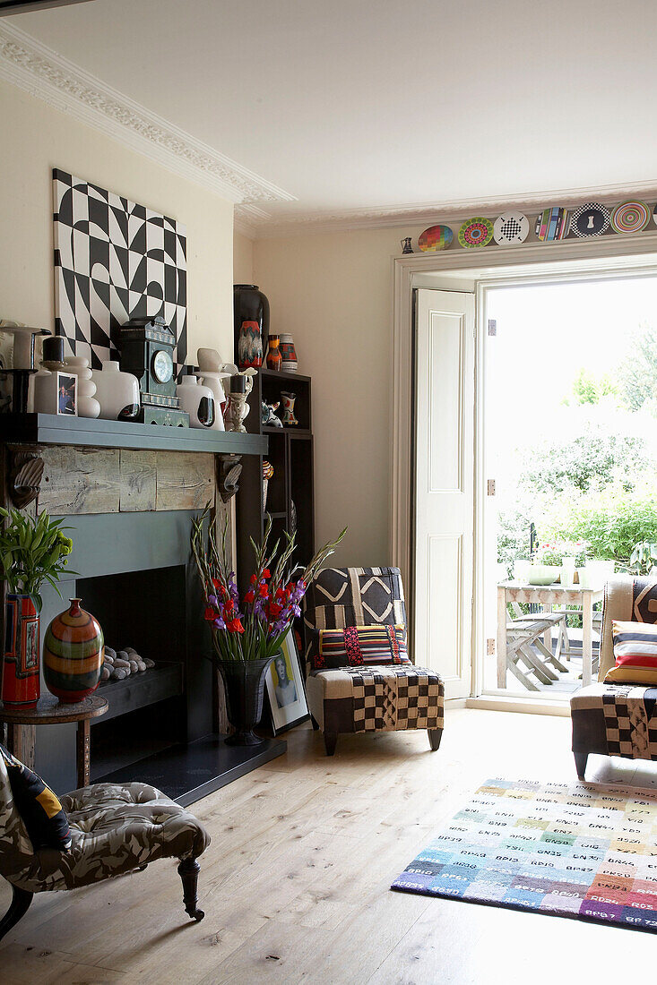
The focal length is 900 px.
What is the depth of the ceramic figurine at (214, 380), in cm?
416.4
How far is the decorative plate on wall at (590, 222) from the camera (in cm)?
480.1
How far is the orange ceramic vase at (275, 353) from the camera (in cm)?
510.2
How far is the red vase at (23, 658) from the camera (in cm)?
285.4
